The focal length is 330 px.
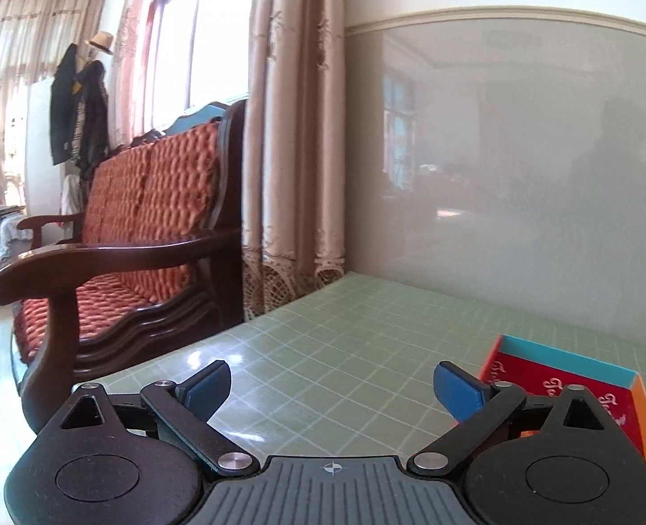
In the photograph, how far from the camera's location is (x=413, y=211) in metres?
0.613

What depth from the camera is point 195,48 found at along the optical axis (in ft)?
3.899

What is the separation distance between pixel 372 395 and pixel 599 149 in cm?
50.6

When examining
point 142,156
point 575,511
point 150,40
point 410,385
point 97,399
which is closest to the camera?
point 575,511

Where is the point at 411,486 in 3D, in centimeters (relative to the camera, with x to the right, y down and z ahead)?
(1.6, 4.1, 5.0)

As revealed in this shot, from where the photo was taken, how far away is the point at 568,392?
2.99 inches

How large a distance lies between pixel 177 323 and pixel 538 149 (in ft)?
2.568

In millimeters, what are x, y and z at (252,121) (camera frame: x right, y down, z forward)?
(-139, -281, 611)

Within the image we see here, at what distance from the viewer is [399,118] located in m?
0.594

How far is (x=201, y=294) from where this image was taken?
75.2cm

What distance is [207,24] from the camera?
112.3 cm

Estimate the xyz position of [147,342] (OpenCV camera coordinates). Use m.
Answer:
(-0.368, 0.161, 0.615)

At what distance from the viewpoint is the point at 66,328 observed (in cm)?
46.1

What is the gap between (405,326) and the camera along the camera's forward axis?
44.2 centimetres

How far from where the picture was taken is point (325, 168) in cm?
63.3

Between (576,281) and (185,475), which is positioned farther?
(576,281)

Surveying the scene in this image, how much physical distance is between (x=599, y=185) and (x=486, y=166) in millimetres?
203

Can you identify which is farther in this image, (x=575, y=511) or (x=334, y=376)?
(x=334, y=376)

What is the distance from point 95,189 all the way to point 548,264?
6.652 ft

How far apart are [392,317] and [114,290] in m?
0.952

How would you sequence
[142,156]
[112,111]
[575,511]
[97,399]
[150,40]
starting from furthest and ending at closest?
[112,111]
[150,40]
[142,156]
[97,399]
[575,511]

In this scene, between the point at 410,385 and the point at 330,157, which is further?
the point at 330,157

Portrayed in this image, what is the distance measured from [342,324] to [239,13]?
48.76 inches
